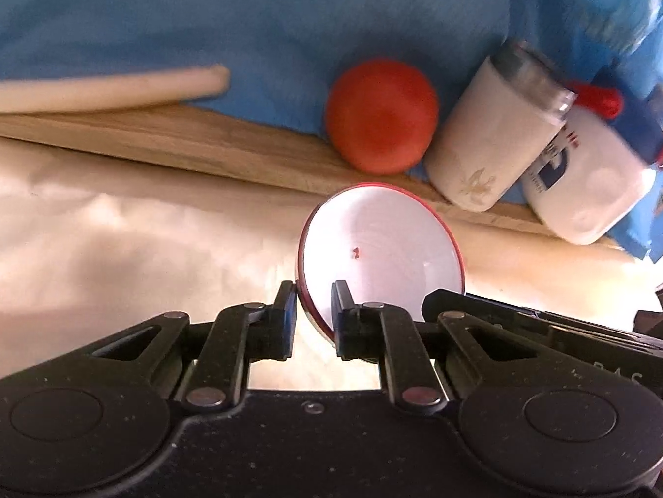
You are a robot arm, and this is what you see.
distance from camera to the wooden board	20.5 cm.
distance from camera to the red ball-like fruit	20.3 cm.
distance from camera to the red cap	19.5 cm.
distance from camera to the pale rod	17.6 cm.
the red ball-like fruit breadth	6.7 cm.
